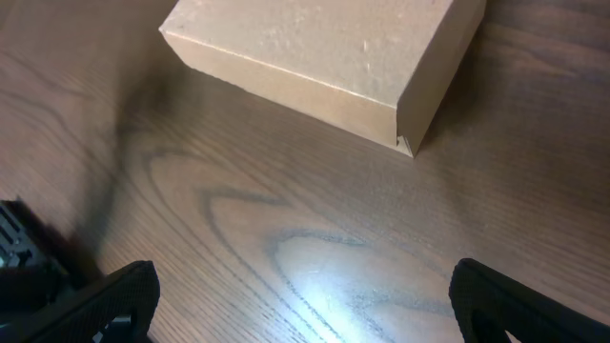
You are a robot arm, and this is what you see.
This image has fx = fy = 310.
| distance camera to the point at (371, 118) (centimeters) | 17.5 |
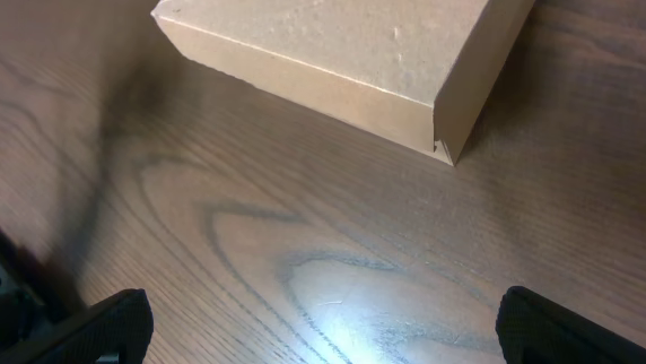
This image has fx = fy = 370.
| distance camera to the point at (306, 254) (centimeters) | 28.9 |
